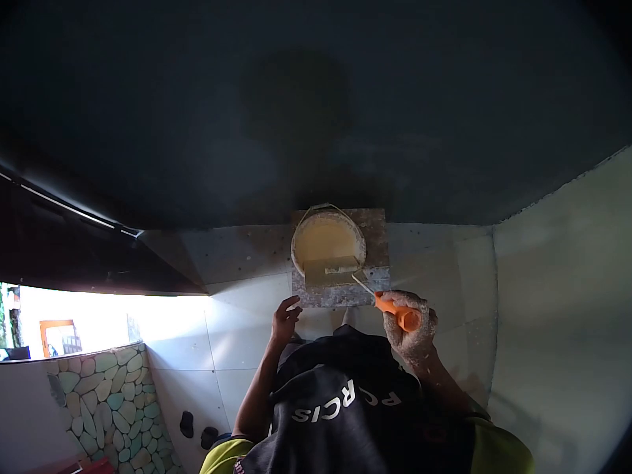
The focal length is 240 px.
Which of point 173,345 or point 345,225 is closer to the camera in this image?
point 345,225

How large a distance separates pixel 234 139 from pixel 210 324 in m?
1.143

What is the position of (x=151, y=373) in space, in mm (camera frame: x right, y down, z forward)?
(-1199, 998, 1266)

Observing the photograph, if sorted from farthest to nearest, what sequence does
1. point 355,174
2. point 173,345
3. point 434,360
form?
1. point 173,345
2. point 355,174
3. point 434,360

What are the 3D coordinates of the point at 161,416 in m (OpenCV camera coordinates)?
(-1.101, 1.298, 1.120)

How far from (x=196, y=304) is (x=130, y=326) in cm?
67.1

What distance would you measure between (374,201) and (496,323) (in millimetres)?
1414

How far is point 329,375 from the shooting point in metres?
0.369

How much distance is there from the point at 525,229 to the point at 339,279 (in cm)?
216.9

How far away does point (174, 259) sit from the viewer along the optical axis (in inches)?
59.89

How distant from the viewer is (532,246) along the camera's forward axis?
1622 millimetres

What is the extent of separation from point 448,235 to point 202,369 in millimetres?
2005

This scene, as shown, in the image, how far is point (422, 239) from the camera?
1.586 metres

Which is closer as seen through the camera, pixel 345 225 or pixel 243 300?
pixel 345 225

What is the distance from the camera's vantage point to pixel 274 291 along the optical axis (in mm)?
1475

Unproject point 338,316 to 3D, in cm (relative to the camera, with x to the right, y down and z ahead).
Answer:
(13.9, 48.5, 142.8)

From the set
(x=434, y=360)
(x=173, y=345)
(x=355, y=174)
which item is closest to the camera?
(x=434, y=360)

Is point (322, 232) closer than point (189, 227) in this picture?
Yes

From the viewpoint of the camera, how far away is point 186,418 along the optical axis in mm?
1170

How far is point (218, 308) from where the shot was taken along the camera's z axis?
1.418 meters

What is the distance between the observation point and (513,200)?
3.593 ft

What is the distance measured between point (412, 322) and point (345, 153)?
690 mm

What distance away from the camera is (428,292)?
1490 millimetres
